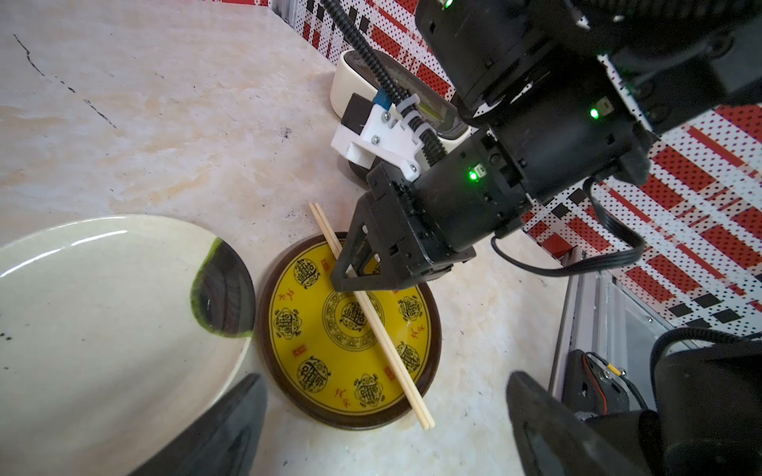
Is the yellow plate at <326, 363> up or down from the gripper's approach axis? It's down.
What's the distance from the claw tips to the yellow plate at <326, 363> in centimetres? About 12.0 cm from the yellow plate at <326, 363>.
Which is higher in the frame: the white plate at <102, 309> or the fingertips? In the frame, the white plate at <102, 309> appears higher than the fingertips.
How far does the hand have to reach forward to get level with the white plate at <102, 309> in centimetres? Something like 6.8 cm.
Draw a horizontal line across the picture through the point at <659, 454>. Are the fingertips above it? Yes.
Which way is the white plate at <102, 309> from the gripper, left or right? For the white plate at <102, 309>, it's left.
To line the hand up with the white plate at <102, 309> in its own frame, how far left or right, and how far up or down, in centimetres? You'd move 17.6 cm to the left and 2.6 cm down.
